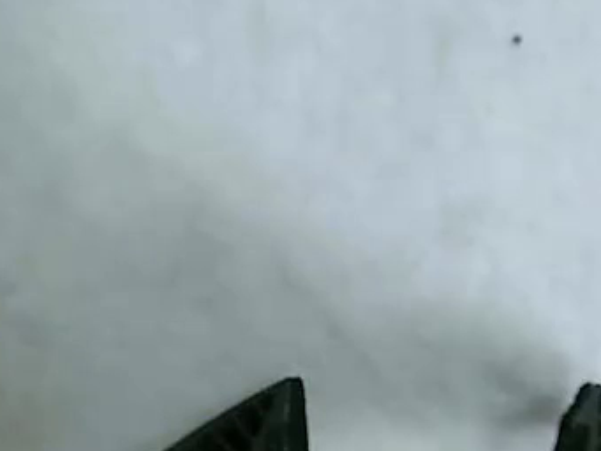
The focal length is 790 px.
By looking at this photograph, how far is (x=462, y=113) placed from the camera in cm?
11.7

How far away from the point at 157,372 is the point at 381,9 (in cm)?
6.4

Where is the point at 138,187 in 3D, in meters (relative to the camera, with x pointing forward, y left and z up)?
(0.118, 0.024, 0.005)

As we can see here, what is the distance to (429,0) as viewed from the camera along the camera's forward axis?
0.11 meters

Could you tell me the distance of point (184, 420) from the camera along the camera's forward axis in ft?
0.41

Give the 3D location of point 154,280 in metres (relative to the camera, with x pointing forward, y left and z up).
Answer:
(0.121, 0.022, -0.008)

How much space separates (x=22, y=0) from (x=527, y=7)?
0.07 meters

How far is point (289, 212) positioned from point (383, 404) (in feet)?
0.11

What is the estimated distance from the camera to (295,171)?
118 mm

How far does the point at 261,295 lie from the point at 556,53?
0.06m

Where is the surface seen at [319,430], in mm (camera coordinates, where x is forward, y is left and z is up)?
(127, -3, -33)

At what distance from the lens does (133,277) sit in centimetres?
12.1

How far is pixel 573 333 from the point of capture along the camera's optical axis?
0.406 feet

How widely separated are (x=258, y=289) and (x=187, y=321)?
0.01 meters

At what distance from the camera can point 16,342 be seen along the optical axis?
12.3 centimetres

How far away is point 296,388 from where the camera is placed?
119 mm

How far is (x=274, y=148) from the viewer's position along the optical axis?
11.7cm

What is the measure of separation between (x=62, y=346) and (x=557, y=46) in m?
0.09
